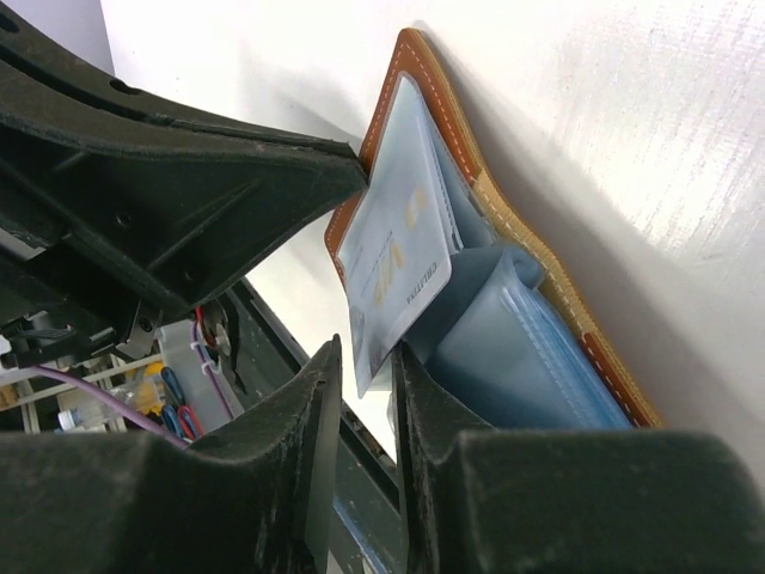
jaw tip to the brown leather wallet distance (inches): 3.4
